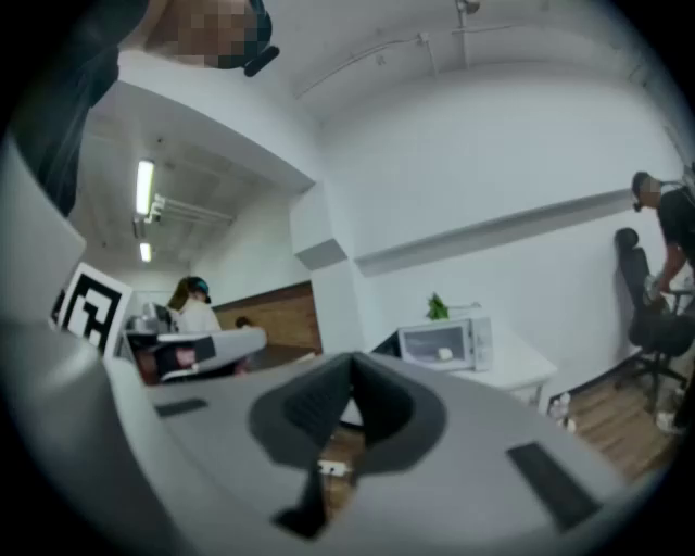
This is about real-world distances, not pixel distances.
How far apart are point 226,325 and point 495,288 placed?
13.633 feet

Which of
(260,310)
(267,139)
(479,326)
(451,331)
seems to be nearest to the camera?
(479,326)

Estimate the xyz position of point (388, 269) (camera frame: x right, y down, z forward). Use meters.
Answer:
(0.299, -0.036, 1.256)

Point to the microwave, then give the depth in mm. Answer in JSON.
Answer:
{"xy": [445, 341], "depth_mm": 669}

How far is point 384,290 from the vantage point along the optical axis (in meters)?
1.260

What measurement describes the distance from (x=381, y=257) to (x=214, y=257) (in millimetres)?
3684

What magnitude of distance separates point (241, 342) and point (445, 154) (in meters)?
1.410

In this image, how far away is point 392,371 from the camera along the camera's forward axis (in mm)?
79

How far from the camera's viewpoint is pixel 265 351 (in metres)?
1.736

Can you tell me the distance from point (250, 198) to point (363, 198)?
6.963 ft

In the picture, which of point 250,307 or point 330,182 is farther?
point 250,307

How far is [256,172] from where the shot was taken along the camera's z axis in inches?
38.37

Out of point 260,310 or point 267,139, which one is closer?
point 267,139

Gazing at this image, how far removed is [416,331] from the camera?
713 millimetres

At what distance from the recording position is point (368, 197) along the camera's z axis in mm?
1178

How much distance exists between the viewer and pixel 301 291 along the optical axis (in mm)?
1733

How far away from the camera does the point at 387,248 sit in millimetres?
1095

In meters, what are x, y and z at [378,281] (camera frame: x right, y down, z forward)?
(0.228, 0.059, 1.292)
